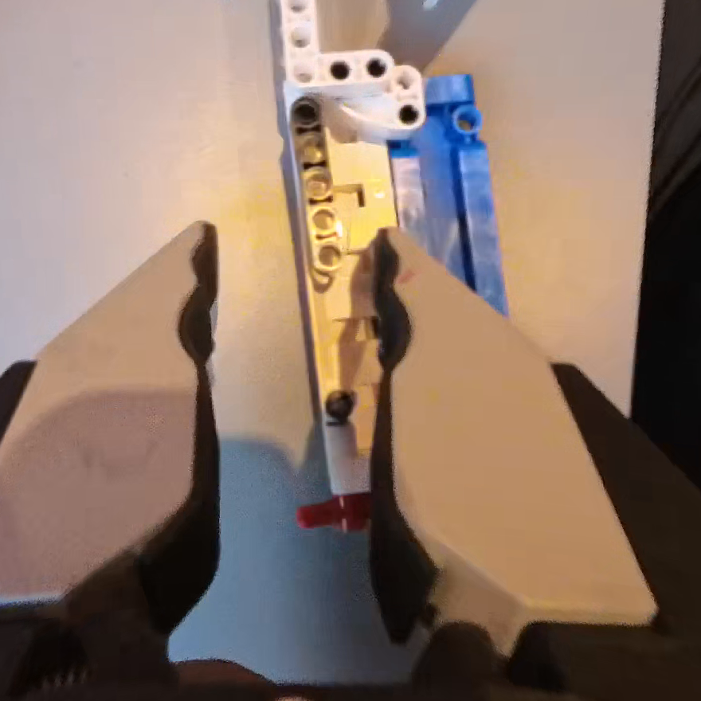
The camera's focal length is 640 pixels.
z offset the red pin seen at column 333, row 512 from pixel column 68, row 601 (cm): 8.5
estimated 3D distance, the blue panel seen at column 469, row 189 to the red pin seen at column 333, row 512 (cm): 8.2
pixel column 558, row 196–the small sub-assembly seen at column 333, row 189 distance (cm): 6.3
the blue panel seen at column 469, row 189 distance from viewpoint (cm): 15.4
